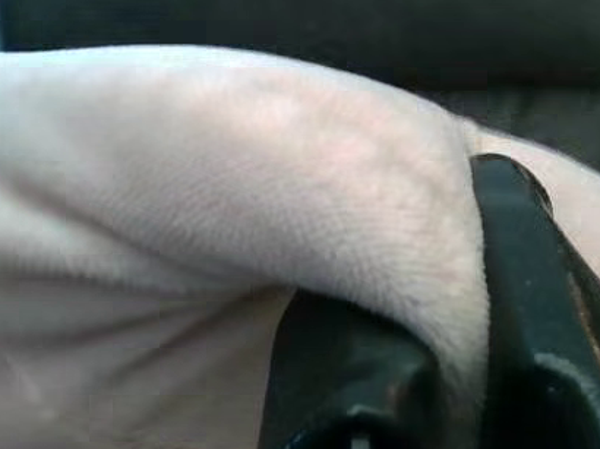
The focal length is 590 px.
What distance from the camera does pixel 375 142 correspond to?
0.063 metres

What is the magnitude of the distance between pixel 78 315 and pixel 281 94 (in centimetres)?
4.4

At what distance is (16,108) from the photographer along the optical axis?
91 mm

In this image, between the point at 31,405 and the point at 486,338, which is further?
the point at 31,405

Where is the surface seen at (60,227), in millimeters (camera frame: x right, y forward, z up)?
(-30, 78, 0)

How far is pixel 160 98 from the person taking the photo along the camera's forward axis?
71 millimetres

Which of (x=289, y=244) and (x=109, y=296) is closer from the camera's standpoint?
(x=289, y=244)

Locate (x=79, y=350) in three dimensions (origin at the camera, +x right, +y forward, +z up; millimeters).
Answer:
(-33, 92, -19)

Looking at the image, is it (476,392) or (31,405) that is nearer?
(476,392)

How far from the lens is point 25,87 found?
0.305 ft

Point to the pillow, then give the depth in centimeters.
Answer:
[202,173], 6.3 centimeters

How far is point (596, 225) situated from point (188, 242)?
60 millimetres

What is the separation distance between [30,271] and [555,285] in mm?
67

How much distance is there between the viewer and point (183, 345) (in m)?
0.087

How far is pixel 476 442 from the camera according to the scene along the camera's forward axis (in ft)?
0.198

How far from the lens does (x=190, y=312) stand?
0.081 m

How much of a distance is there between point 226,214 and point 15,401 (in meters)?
0.063

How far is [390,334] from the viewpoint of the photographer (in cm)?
5.5
